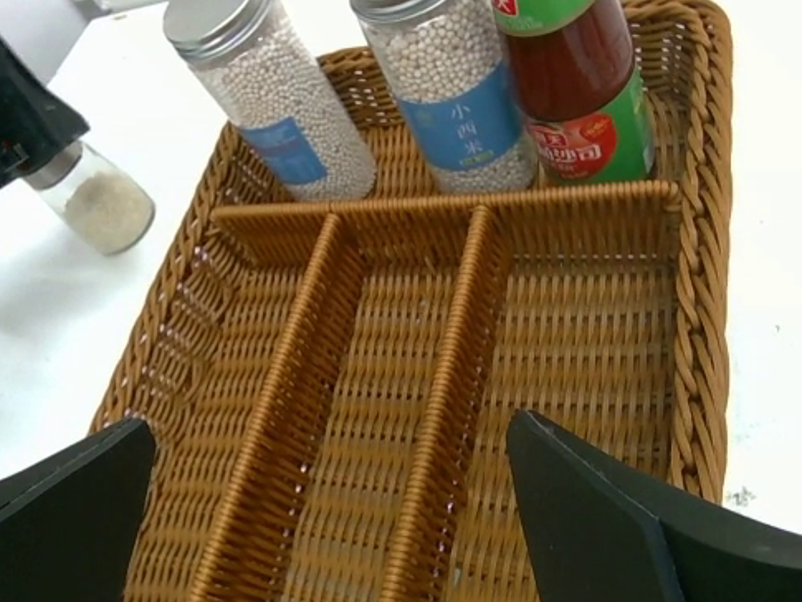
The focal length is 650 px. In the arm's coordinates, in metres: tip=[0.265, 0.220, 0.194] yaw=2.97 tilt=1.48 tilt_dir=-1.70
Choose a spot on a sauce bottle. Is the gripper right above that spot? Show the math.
Sauce bottle: at (558, 12)
Going straight down, the gripper lands at: (502, 587)
Offset right in the picture ≈ 0.078 m
Offset up in the picture ≈ 0.165 m
Picture right, in the arm's axes = (cos(yaw), sin(yaw)) = (cos(2.97), sin(2.97)) = (-0.985, 0.171)
Picture up, in the arm's axes = (-sin(yaw), cos(yaw)) = (-0.171, -0.985)
Move = offset right × picture right + offset up × picture up = 0.078 × (-0.985, 0.171) + 0.165 × (-0.171, -0.985) = (-0.105, -0.149) m
New position = tip + move = (0.265, 0.220) + (-0.105, -0.149) = (0.160, 0.071) m
Length of the move = √((-0.105)² + (-0.149)²) = 0.182 m
Lined up (within 0.02 m)? 0.182 ≥ 0.02, so no
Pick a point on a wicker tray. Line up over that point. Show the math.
Wicker tray: at (331, 363)
Going straight down, the gripper lands at: (502, 587)
Offset right in the picture ≈ -0.073 m
Offset up in the picture ≈ 0.123 m
Picture right, in the arm's axes = (cos(yaw), sin(yaw)) = (cos(2.97), sin(2.97)) = (-0.985, 0.171)
Picture up, in the arm's axes = (-sin(yaw), cos(yaw)) = (-0.171, -0.985)
Move = offset right × picture right + offset up × picture up = -0.073 × (-0.985, 0.171) + 0.123 × (-0.171, -0.985) = (0.051, -0.134) m
New position = tip + move = (0.265, 0.220) + (0.051, -0.134) = (0.316, 0.086) m
Length of the move = √(0.051² + (-0.134)²) = 0.143 m
Lined up before moving (within 0.02 m)? 0.143 ≥ 0.02, so no
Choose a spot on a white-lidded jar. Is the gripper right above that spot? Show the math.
White-lidded jar: at (227, 25)
Going straight down, the gripper lands at: (502, 587)
Offset right in the picture ≈ -0.060 m
Offset up in the picture ≈ 0.227 m
Picture right, in the arm's axes = (cos(yaw), sin(yaw)) = (cos(2.97), sin(2.97)) = (-0.985, 0.171)
Picture up, in the arm's axes = (-sin(yaw), cos(yaw)) = (-0.171, -0.985)
Move = offset right × picture right + offset up × picture up = -0.060 × (-0.985, 0.171) + 0.227 × (-0.171, -0.985) = (0.020, -0.234) m
New position = tip + move = (0.265, 0.220) + (0.020, -0.234) = (0.285, -0.014) m
Length of the move = √(0.020² + (-0.234)²) = 0.235 m
Lined up (within 0.02 m)? 0.235 ≥ 0.02, so no
